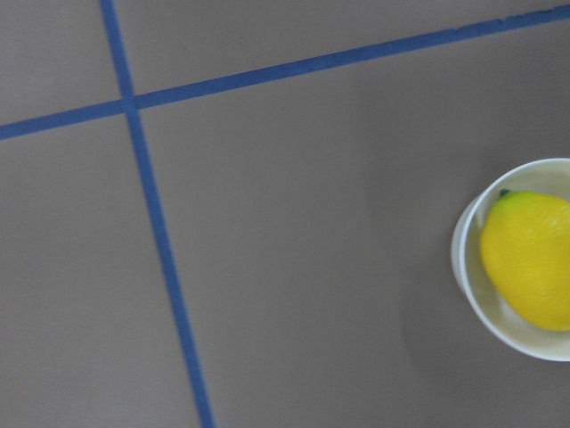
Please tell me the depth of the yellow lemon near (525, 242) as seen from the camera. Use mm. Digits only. 250
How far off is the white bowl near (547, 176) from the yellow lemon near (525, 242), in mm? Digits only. 49
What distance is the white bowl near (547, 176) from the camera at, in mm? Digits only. 263
